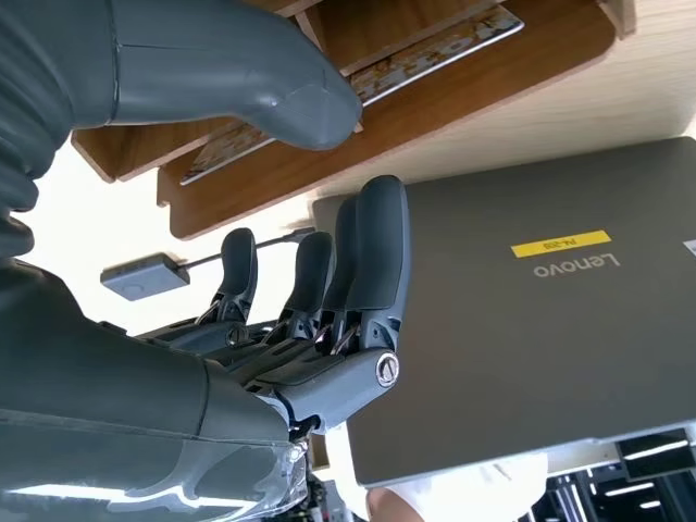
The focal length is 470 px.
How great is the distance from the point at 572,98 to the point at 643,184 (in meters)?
0.093

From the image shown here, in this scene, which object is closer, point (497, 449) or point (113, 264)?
point (497, 449)

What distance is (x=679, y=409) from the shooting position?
0.239 m

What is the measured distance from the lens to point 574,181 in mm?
391

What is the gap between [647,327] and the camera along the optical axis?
27.9cm

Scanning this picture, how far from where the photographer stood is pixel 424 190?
0.403 metres

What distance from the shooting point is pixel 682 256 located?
317 millimetres

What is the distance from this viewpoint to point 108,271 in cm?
45.0

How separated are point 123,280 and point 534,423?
0.379 metres

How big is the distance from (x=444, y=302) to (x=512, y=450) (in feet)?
0.347

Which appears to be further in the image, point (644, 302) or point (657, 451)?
point (657, 451)

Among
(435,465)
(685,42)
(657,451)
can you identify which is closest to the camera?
(435,465)

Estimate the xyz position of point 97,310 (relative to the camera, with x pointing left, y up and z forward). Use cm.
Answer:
(27.0, -5.4, 50.5)

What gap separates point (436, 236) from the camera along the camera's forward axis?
361 mm

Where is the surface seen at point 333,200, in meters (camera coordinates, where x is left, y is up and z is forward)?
(0.012, 0.051, 0.400)

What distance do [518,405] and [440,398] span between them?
0.137 ft

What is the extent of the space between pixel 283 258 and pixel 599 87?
0.308 meters

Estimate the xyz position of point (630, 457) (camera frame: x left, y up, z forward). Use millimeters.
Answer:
(-1567, -1091, 2539)

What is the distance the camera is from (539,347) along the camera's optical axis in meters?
0.278

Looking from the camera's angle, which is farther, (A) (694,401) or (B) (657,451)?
(B) (657,451)

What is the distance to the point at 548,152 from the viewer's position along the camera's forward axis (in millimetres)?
410

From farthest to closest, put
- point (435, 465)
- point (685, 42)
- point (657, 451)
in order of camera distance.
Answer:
point (657, 451) → point (685, 42) → point (435, 465)

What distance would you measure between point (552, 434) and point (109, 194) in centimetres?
35.9
